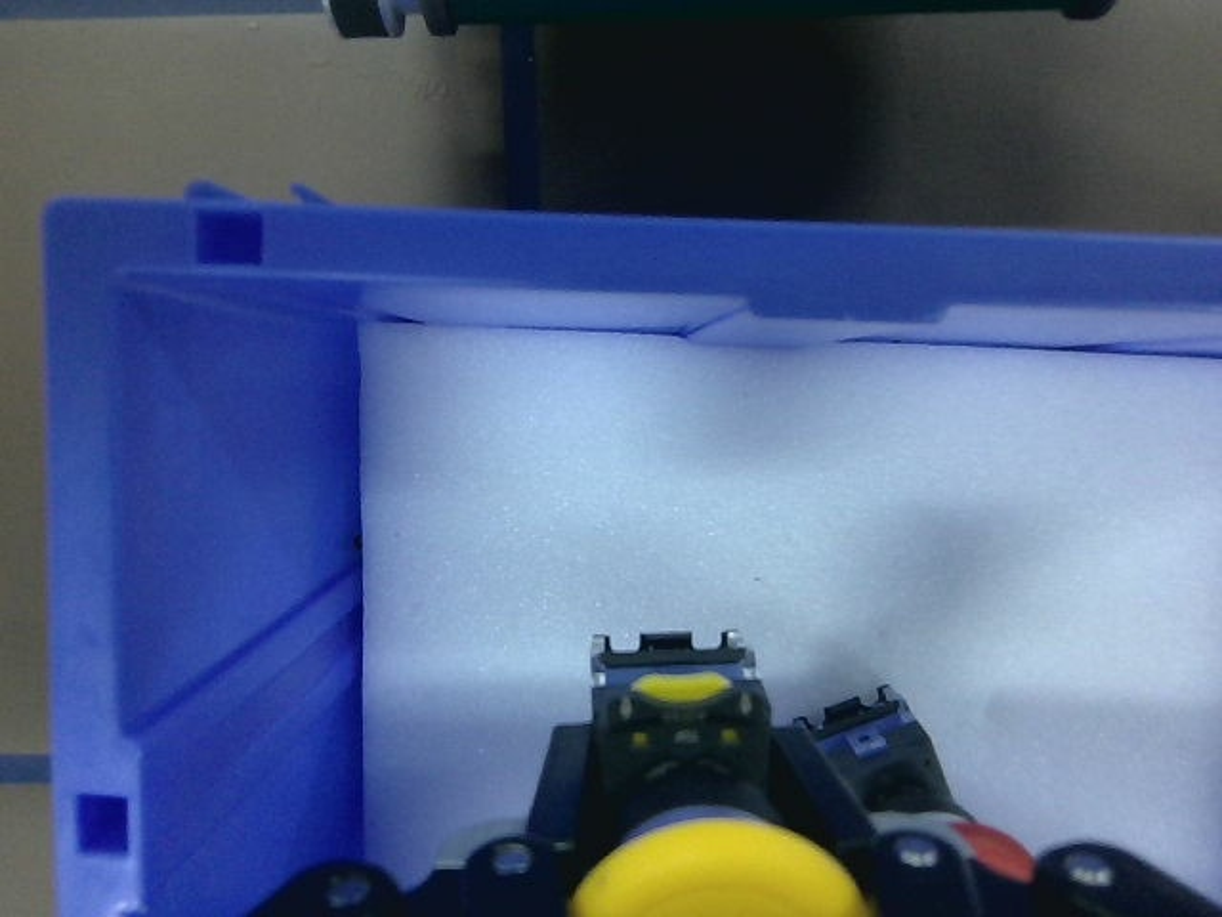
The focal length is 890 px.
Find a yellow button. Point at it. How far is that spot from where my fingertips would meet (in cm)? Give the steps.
Where the fingertips would meet: pixel (680, 778), depth: about 16.0 cm
Yellow button: pixel (705, 885), depth: about 10.7 cm
Forward = object depth - fingertip depth = 10.7 - 16.0 = -5.3 cm
Right of the fingertips: about -0.1 cm
Down from the fingertips: about -0.6 cm
Straight-line distance = sqrt(forward^2 + right^2 + down^2) = sqrt((-5.3)^2 + (-0.1)^2 + (-0.6)^2) = 5.3 cm
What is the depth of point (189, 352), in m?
0.161
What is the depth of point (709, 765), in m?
0.143
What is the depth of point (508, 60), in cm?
26.7
